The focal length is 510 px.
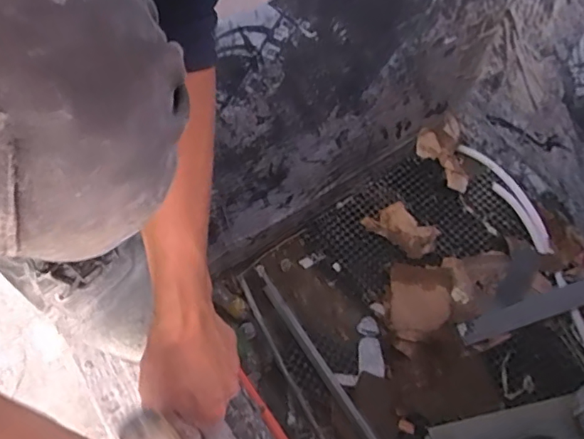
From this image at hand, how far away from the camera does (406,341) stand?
1592 millimetres

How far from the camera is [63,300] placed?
0.472m

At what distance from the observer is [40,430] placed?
0.307m

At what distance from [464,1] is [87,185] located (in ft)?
4.684

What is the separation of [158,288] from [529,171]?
68.67 inches

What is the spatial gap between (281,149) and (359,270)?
621 millimetres

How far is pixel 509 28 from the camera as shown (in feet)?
5.166

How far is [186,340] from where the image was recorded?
0.391 metres

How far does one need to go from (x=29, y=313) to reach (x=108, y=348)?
0.580 meters

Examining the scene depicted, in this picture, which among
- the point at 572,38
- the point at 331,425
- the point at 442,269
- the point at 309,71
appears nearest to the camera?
the point at 309,71

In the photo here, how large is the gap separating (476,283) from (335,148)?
65.7 centimetres

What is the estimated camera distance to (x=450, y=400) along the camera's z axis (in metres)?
1.550

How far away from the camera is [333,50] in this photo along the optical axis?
3.831 feet

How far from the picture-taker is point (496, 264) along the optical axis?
1.746 meters

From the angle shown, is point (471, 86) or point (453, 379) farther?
point (471, 86)

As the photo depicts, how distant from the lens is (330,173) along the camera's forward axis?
168.0cm

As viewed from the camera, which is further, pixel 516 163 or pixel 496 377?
pixel 516 163

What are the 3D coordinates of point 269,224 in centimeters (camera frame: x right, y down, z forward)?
(-7.5, 1.8, 167.6)

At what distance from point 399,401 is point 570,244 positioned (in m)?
0.782

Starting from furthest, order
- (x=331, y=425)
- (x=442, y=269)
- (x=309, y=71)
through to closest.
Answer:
(x=442, y=269) > (x=331, y=425) > (x=309, y=71)

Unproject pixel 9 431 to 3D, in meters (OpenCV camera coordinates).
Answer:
(-0.164, 0.123, 0.292)

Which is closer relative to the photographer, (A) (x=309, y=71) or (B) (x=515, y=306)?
(A) (x=309, y=71)

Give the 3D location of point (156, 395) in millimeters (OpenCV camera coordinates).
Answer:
(-105, 136, 394)
